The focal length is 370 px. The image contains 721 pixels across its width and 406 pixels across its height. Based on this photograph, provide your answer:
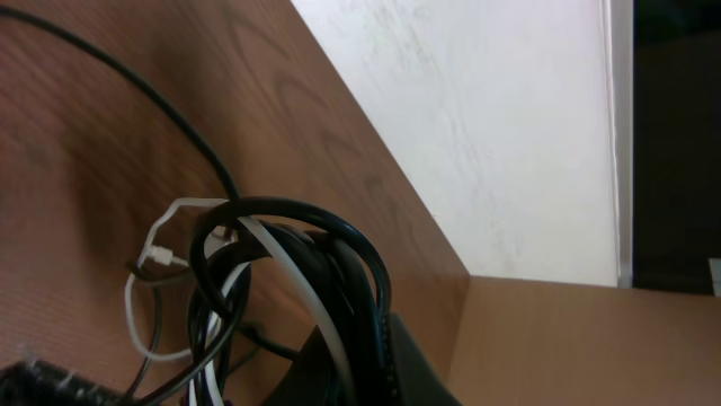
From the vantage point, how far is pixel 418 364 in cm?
6.8

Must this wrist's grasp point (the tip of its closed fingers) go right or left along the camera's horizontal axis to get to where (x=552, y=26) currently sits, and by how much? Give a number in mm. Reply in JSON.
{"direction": "right", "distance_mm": 219}

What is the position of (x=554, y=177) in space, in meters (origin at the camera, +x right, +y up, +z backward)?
(0.326, 0.044, -0.620)

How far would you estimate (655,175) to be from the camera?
66.3 cm

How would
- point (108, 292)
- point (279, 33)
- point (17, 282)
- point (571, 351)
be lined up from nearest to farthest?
point (17, 282) → point (108, 292) → point (279, 33) → point (571, 351)

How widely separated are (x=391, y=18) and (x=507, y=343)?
795 millimetres

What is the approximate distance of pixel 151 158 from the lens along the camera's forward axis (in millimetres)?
347

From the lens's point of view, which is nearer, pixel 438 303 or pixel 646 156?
pixel 646 156

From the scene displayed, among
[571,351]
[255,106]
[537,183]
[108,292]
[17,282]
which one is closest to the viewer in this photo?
[17,282]

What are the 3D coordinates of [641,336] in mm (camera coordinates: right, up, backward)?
(597, -285, -776)

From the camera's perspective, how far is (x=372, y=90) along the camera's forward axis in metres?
0.58

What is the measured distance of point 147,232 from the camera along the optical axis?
344 millimetres

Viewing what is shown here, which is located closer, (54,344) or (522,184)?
(54,344)

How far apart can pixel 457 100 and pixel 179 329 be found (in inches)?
18.44

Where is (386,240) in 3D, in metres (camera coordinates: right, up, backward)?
(0.045, -0.070, -0.694)

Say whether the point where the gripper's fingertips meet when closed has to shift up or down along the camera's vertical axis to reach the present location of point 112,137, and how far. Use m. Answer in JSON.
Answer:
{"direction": "up", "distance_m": 0.092}

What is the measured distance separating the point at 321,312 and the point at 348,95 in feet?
1.81

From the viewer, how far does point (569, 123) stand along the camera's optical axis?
1.704 feet

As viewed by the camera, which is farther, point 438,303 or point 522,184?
point 438,303

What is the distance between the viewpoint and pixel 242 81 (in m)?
0.43

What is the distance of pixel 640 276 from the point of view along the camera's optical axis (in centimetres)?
82.3

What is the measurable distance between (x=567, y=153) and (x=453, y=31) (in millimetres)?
270

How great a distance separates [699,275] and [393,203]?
2.193 feet

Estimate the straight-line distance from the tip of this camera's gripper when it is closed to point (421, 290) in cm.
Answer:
74.0

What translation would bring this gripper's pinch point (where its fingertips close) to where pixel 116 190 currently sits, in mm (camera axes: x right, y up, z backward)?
(-219, 46, -228)

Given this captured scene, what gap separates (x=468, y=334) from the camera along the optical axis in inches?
37.91

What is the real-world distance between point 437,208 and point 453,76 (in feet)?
1.18
